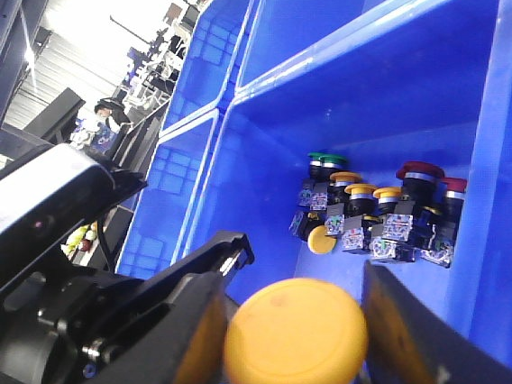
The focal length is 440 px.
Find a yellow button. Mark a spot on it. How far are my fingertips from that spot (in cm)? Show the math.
Where the fingertips would meet: at (296, 303), depth ≈ 11.7 cm
Yellow button: at (295, 342), depth ≈ 9.8 cm
Forward = object depth − fingertip depth = 9.8 − 11.7 = -1.9 cm
Right of the fingertips ≈ -0.1 cm
Down from the fingertips ≈ 0.4 cm
Straight-line distance = √(forward² + right² + down²) = √((-1.9)² + (-0.1)² + 0.4²) = 1.9 cm
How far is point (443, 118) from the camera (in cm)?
42.4
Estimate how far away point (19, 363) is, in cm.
17.4
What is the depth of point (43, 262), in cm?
18.5
